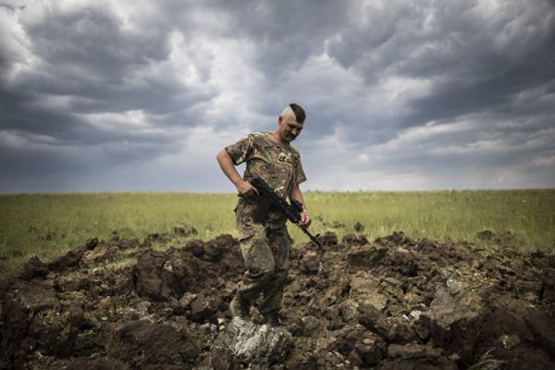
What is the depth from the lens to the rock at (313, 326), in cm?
431.2
